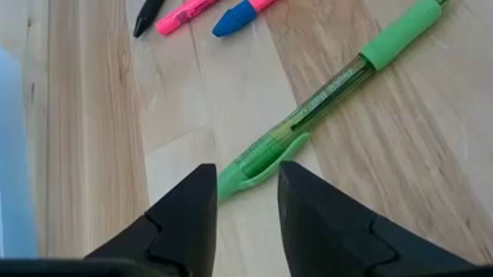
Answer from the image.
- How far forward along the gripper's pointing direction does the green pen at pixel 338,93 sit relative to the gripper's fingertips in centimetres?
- 7.0 cm
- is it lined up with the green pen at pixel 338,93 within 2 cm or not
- No
